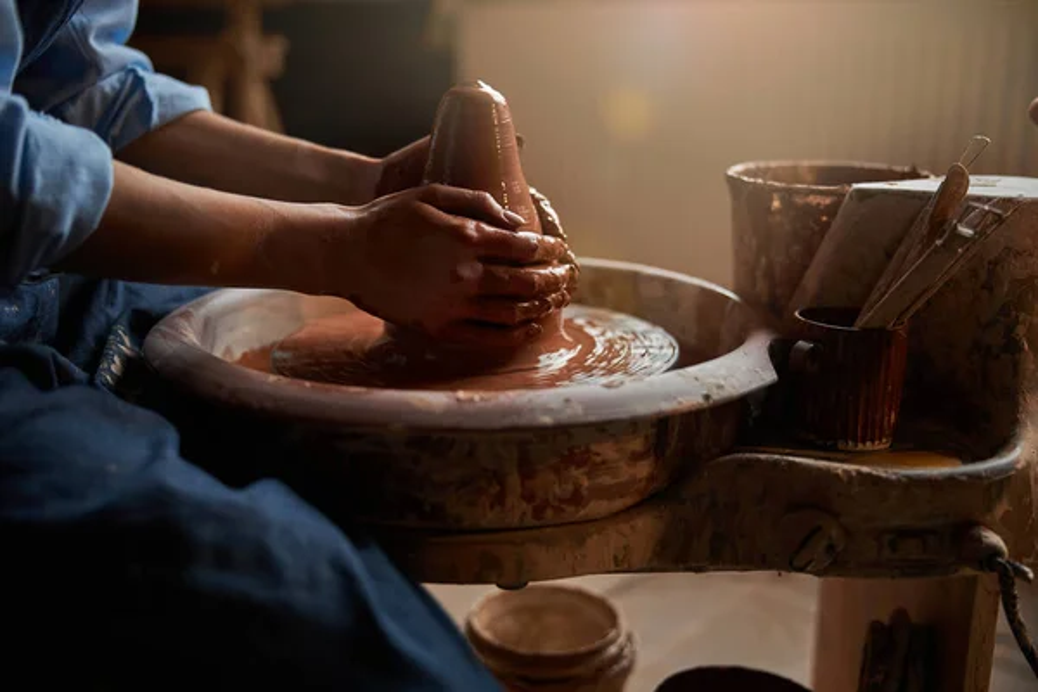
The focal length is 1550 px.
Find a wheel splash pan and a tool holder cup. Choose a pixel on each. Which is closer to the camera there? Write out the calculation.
Wheel splash pan: pixel (476, 426), depth ≈ 107.1 cm
Tool holder cup: pixel (845, 381), depth ≈ 121.1 cm
Comparison: 107.1 < 121.1
Closer: wheel splash pan
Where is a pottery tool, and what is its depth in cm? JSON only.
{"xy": [933, 246], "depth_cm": 115.1}
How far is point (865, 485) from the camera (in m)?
1.14
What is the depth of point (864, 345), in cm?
119.5
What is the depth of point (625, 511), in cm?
115.6
